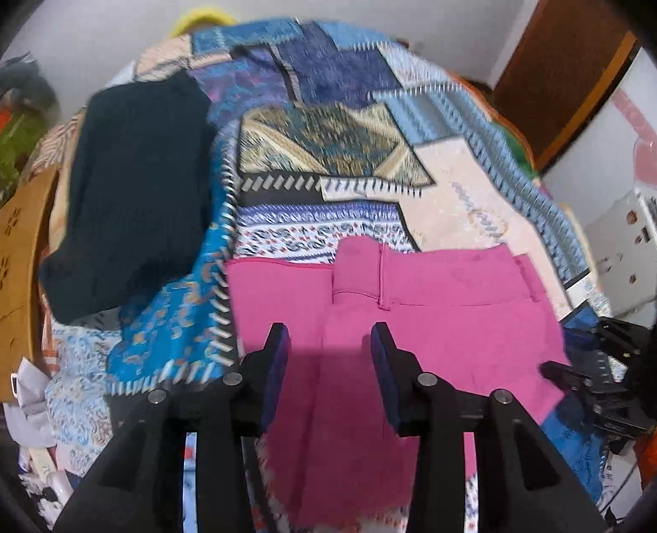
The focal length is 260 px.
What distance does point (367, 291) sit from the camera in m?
0.167

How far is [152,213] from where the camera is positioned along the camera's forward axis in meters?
0.182

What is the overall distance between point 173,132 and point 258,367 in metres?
0.258

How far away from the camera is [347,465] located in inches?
3.98

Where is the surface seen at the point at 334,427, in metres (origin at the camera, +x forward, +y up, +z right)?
(0.114, -0.082, 0.003)

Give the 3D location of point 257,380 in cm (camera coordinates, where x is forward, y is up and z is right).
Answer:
(7.8, -3.8, -2.3)

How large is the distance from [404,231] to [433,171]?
127 millimetres

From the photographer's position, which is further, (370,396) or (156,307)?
(156,307)

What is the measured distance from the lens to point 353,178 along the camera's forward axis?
267 mm

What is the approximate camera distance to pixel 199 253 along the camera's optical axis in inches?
7.08

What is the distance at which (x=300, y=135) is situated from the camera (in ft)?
0.863

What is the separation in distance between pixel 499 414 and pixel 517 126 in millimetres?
2320

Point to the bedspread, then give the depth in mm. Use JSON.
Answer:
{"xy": [328, 119], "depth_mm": 302}

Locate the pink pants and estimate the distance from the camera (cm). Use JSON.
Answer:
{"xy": [435, 322], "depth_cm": 16.4}

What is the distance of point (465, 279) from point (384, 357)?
134 mm

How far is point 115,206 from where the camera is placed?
0.627 ft

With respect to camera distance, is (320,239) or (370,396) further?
(320,239)

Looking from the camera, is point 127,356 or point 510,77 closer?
point 127,356

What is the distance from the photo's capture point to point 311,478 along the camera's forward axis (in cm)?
9.5
